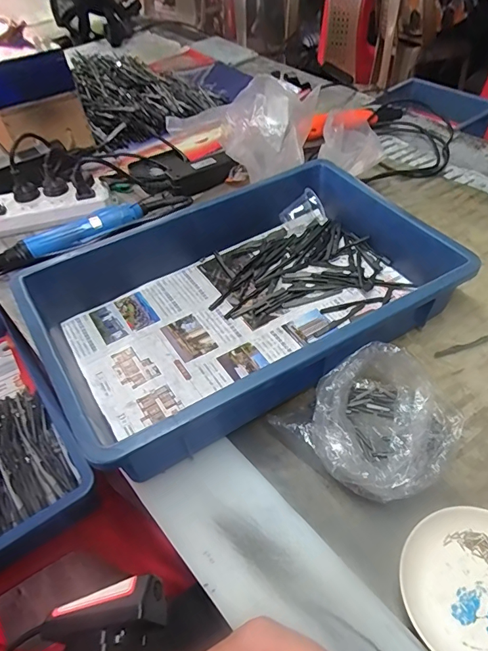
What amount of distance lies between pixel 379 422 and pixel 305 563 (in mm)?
155

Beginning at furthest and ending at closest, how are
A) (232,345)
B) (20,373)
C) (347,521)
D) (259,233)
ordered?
(20,373) → (259,233) → (232,345) → (347,521)

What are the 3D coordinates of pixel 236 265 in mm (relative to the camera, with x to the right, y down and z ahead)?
(-7, -76, 573)

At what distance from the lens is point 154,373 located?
46.2 centimetres

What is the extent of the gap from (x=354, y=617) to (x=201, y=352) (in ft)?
0.97

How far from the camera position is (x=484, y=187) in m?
0.65

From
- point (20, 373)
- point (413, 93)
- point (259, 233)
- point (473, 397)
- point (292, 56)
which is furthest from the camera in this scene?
point (292, 56)

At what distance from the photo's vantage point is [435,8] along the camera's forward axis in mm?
1717

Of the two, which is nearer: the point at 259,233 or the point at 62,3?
the point at 259,233

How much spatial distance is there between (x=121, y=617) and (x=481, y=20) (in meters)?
2.40

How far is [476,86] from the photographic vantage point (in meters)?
2.01

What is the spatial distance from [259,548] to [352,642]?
96 mm

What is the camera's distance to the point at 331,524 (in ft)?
1.10

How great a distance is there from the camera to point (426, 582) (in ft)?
0.95

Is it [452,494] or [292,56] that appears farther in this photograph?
[292,56]

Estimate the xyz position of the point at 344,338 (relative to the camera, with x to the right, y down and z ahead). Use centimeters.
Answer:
(9.4, 1.4, 37.9)

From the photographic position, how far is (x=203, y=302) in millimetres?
534

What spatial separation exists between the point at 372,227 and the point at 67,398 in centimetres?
41.8

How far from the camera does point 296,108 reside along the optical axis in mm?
651

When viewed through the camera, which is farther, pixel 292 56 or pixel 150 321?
pixel 292 56

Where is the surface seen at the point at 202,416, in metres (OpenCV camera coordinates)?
(-0.032, 0.075, 0.335)

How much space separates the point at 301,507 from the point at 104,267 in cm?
36.1

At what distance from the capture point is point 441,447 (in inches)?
13.57
